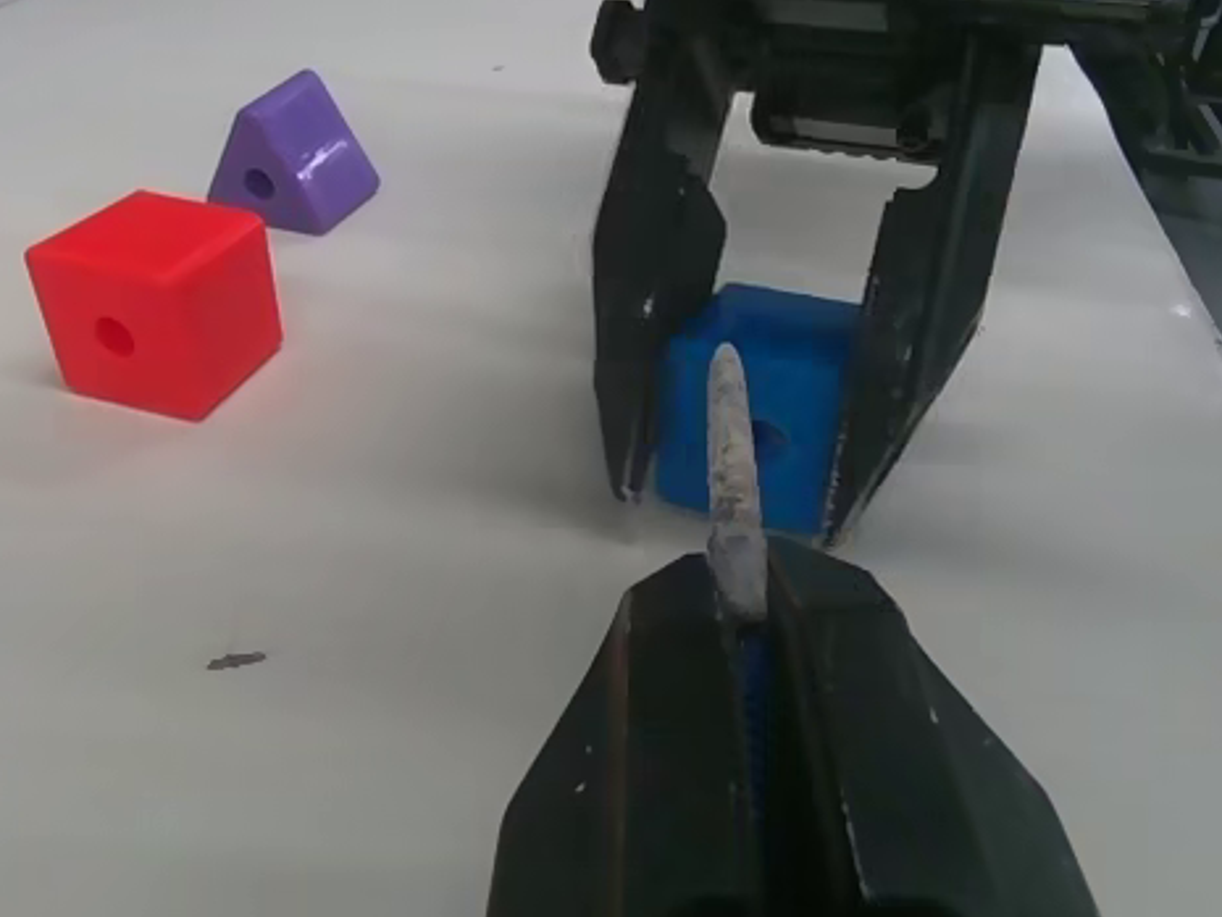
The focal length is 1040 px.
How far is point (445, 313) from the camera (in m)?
0.220
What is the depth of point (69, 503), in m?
0.168
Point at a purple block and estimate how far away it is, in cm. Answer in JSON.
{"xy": [295, 169], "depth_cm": 23.6}
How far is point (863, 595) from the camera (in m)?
0.082
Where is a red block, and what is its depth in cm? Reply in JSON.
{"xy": [156, 290], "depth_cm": 17.0}
